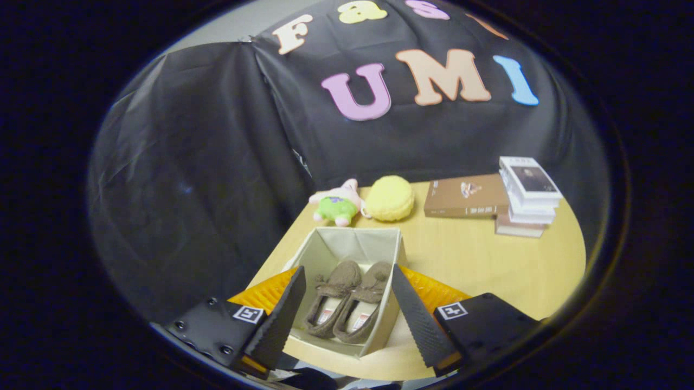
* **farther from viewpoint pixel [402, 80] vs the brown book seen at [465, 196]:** pixel [402, 80]
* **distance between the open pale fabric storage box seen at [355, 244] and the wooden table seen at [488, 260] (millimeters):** 351
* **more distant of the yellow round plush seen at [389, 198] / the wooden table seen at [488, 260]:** yellow round plush
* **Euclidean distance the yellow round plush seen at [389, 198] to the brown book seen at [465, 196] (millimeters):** 244
